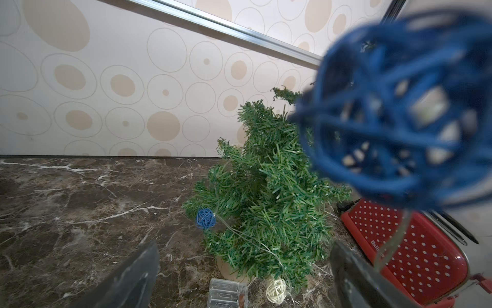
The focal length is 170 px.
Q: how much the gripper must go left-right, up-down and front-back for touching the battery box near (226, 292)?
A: 3.6 cm left, then 30.1 cm down, then 12.9 cm forward
